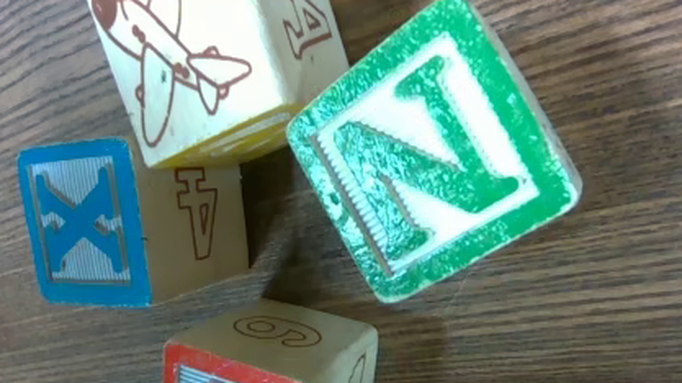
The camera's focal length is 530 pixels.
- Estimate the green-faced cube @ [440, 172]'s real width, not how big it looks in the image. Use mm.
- Just about 30 millimetres.
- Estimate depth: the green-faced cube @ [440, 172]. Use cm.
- Roughly 6.7 centimetres.
